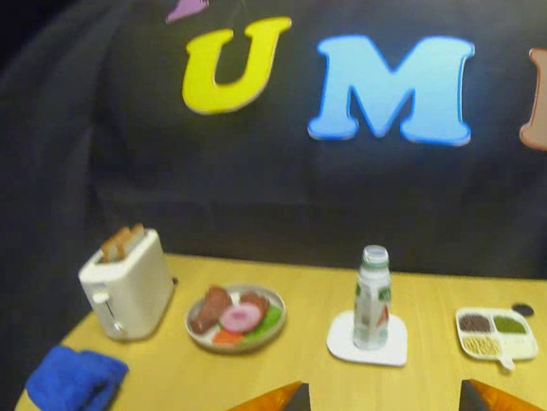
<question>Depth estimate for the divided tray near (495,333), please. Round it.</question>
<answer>About 0.40 m</answer>
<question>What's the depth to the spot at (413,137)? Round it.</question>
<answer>About 0.60 m</answer>
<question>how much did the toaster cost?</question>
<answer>i can't tell what the toaster cost from a photo.</answer>
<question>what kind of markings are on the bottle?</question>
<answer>green and red printed markings</answer>
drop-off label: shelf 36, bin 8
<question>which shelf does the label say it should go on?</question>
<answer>the label says it goes on shelf 36.</answer>
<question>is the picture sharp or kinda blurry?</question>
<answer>kinda blurry</answer>
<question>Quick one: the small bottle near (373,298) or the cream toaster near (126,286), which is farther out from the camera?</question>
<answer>The cream toaster</answer>
